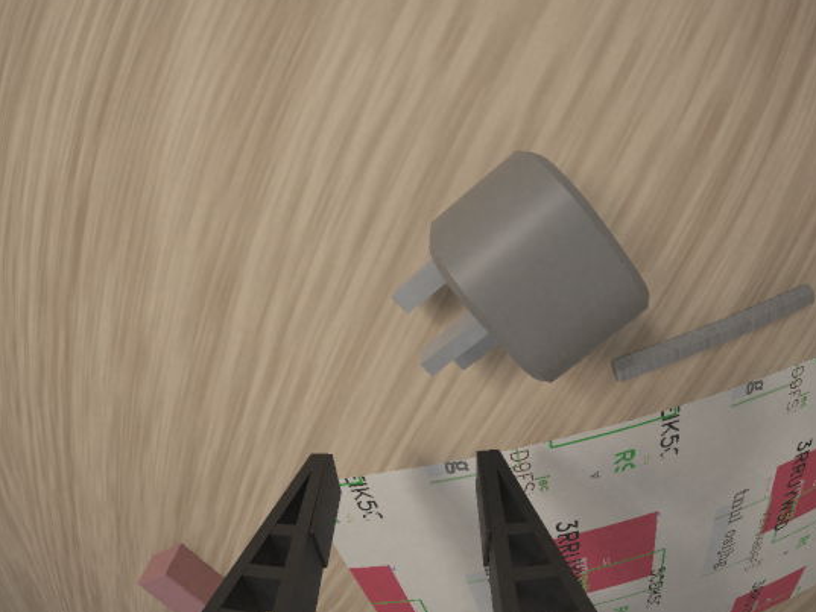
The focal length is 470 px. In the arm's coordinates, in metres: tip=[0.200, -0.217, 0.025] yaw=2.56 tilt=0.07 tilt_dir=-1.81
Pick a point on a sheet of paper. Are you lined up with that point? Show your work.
Sheet of paper: at (652, 507)
Where the gripper would land: (413, 399)
Offset right in the image ≈ 0.093 m
Offset up in the image ≈ -0.061 m
Image right, in the arm's axes = (cos(yaw), sin(yaw)) = (cos(2.56), sin(2.56)) = (-0.836, 0.549)
Image up, in the arm's axes = (-sin(yaw), cos(yaw)) = (-0.549, -0.836)
Move = offset right × image right + offset up × image up = 0.093 × (-0.836, 0.549) + (-0.061) × (-0.549, -0.836) = (-0.044, 0.102) m
New position = tip + move = (0.200, -0.217) + (-0.044, 0.102) = (0.156, -0.115) m
Length of the move = √((-0.044)² + 0.102²) = 0.111 m
Lined up (within 0.02 m)? 0.111 ≥ 0.02, so no
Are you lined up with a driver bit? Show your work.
Driver bit: at (711, 334)
Where the gripper would land: (413, 399)
Offset right in the image ≈ 0.095 m
Offset up in the image ≈ 0.021 m
Image right, in the arm's axes = (cos(yaw), sin(yaw)) = (cos(2.56), sin(2.56)) = (-0.836, 0.549)
Image up, in the arm's axes = (-sin(yaw), cos(yaw)) = (-0.549, -0.836)
Move = offset right × image right + offset up × image up = 0.095 × (-0.836, 0.549) + 0.021 × (-0.549, -0.836) = (-0.091, 0.035) m
New position = tip + move = (0.200, -0.217) + (-0.091, 0.035) = (0.109, -0.182) m
Length of the move = √((-0.091)² + 0.035²) = 0.097 m
Lined up (within 0.02 m)? 0.097 ≥ 0.02, so no
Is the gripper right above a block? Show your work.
Block: at (180, 580)
Where the gripper would land: (413, 399)
Offset right in the image ≈ -0.113 m
Offset up in the image ≈ -0.094 m
Image right, in the arm's axes = (cos(yaw), sin(yaw)) = (cos(2.56), sin(2.56)) = (-0.836, 0.549)
Image up, in the arm's axes = (-sin(yaw), cos(yaw)) = (-0.549, -0.836)
Move = offset right × image right + offset up × image up = -0.113 × (-0.836, 0.549) + (-0.094) × (-0.549, -0.836) = (0.146, 0.017) m
New position = tip + move = (0.200, -0.217) + (0.146, 0.017) = (0.346, -0.200) m
Length of the move = √(0.146² + 0.017²) = 0.147 m
Lined up (within 0.02 m)? 0.147 ≥ 0.02, so no
